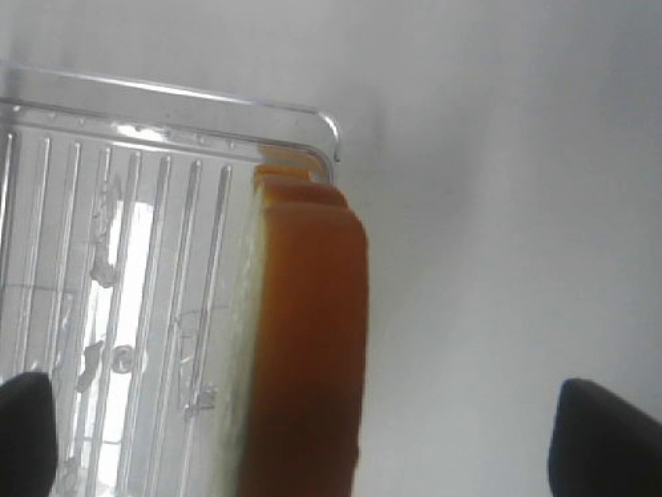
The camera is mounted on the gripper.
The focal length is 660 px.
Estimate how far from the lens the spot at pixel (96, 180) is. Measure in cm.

23.5

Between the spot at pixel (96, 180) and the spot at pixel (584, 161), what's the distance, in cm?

17.1

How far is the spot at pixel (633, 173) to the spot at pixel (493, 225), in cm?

5.0

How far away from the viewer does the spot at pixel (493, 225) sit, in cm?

23.6

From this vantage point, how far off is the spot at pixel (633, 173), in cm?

23.3

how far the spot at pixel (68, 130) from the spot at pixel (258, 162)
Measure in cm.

6.8

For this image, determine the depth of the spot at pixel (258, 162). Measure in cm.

23.4

